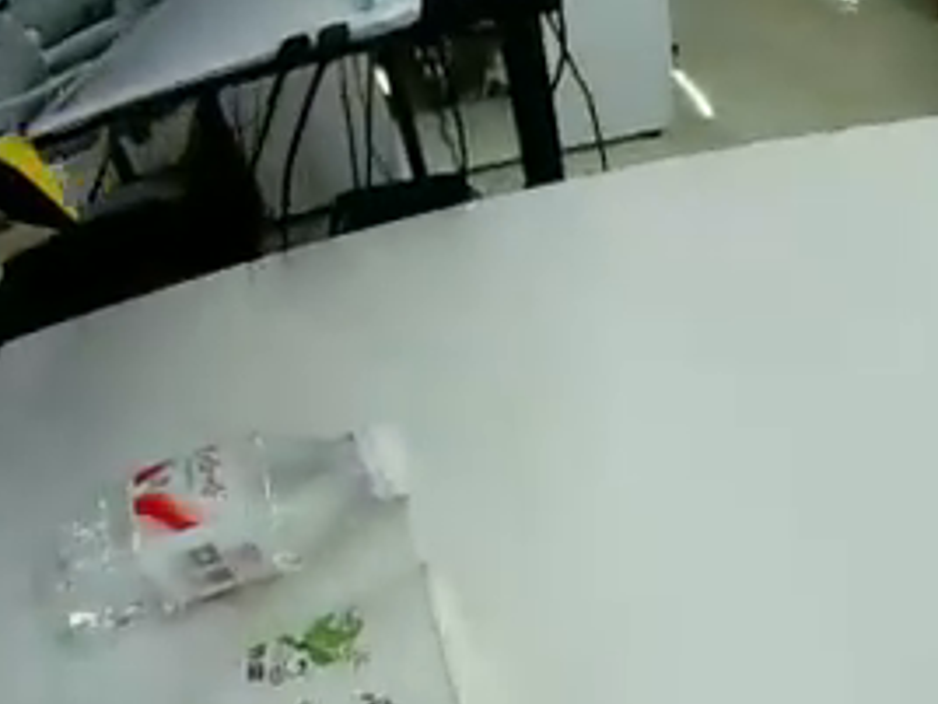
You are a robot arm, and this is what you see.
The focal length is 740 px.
Edge to edge, the bottle spans 59 millimeters.
The photo places the bottle at a depth of 279 millimeters.
